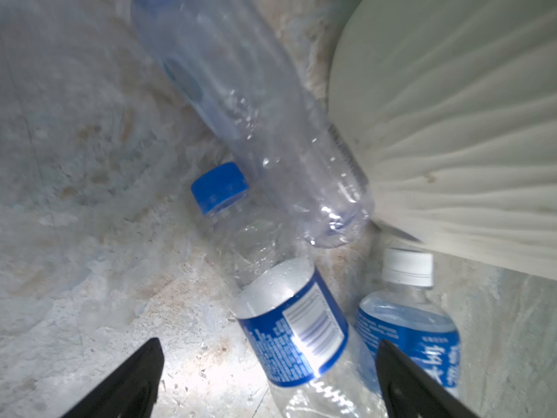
### What horizontal-and-vertical displacement aligns the gripper with the blue-labelled bottle located at (x=312, y=351), in cm? Reply in plain English.
The planar move that aligns the end effector with the blue-labelled bottle located at (x=312, y=351) is 2.3 centimeters right and 2.2 centimeters down.

### The gripper needs to line up with the white cap; what side-to-side move does that take, in cm? Reply in plain English.
For the fingers to line up with the white cap, the hand should shift 9.4 centimeters right.

### Camera-to-white cap range, in cm? Reply in plain English.
The z-distance from the camera to the white cap is 15.7 centimeters.

### Determine the axial distance between the fingertips and the blue-labelled bottle located at (x=312, y=351). Give it in cm. Reply in plain English.
The remaining forward travel before the fingers are even with the blue-labelled bottle located at (x=312, y=351) is 1.4 centimeters.

